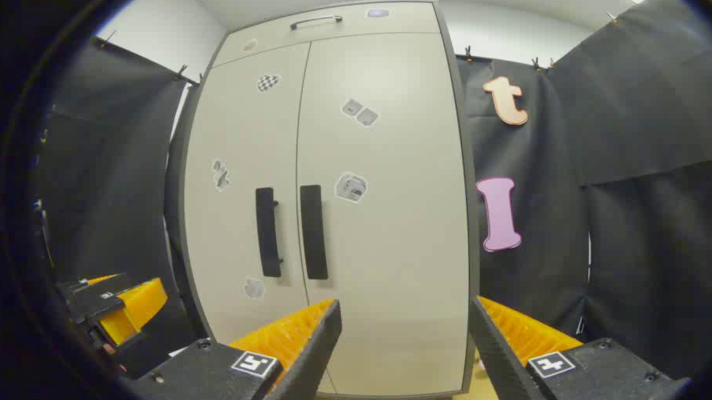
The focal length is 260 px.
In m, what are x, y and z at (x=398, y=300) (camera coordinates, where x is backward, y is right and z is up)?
(-0.341, 0.058, -0.171)

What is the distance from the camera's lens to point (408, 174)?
35.0 centimetres

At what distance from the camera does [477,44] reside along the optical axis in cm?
92.5

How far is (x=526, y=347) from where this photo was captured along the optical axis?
0.072m

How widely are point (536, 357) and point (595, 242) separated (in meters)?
1.149

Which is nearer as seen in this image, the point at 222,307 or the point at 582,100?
the point at 222,307

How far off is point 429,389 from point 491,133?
39.20 inches

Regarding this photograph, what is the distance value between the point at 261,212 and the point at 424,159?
25.3cm

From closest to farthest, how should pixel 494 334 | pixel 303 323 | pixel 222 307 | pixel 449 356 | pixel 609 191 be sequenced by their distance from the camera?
pixel 494 334 < pixel 303 323 < pixel 449 356 < pixel 222 307 < pixel 609 191

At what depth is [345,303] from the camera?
1.164 ft

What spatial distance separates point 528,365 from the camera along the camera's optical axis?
0.056 metres

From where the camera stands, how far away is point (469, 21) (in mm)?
937

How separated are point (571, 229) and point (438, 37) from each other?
3.247 feet

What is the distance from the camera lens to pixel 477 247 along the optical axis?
12.78 inches

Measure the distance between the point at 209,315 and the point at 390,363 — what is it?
370 mm

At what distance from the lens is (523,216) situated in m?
0.808

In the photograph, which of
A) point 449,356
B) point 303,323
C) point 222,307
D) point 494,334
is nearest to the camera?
point 494,334

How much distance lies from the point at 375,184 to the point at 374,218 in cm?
5.6

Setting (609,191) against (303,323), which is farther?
(609,191)

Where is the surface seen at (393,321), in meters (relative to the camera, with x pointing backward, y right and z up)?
(-0.341, 0.051, -0.214)

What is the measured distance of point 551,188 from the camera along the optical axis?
31.18 inches

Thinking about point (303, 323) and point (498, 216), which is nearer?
point (303, 323)

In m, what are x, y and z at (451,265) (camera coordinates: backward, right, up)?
(-0.331, 0.136, -0.109)
